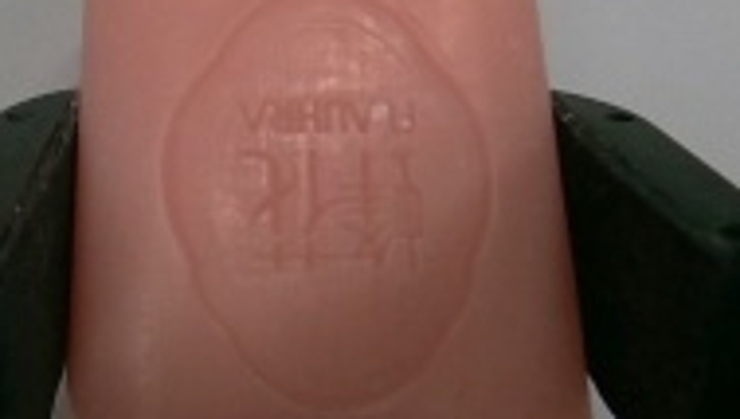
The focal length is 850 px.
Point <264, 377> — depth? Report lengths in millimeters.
79
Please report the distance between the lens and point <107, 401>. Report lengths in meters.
0.078
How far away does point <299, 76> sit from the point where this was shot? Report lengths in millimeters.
83
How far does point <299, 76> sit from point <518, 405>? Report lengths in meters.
0.037
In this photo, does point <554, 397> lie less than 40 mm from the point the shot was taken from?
Nope.
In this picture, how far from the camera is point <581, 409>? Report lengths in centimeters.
8.8
